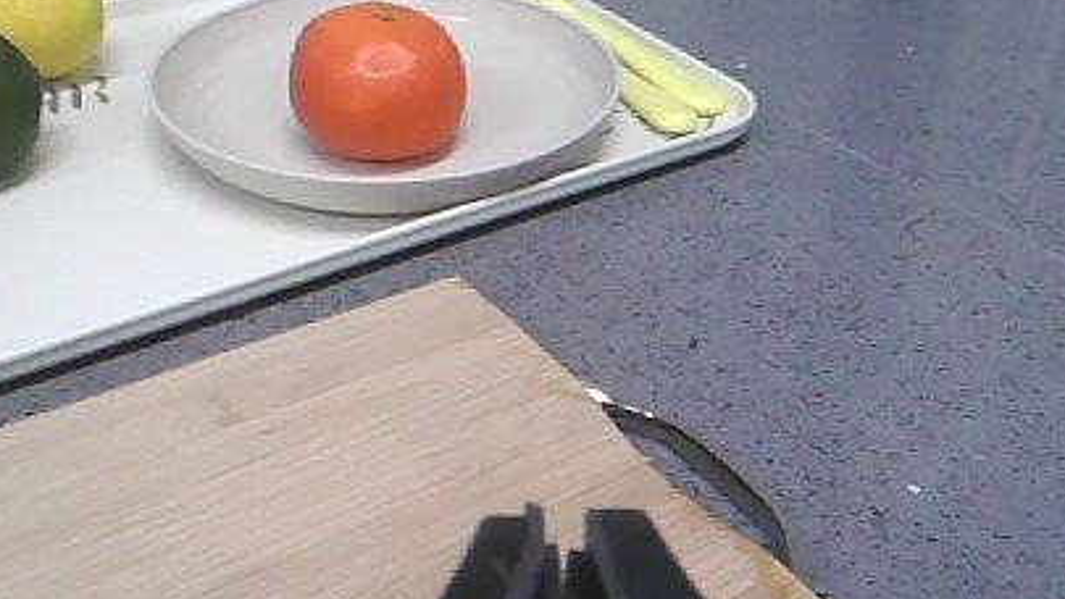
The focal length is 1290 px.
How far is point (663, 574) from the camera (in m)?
0.108
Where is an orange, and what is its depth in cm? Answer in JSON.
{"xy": [377, 66], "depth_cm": 49.3}
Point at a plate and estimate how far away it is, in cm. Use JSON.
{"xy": [540, 74], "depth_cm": 61.0}
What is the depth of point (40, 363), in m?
0.412
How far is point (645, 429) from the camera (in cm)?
40.3
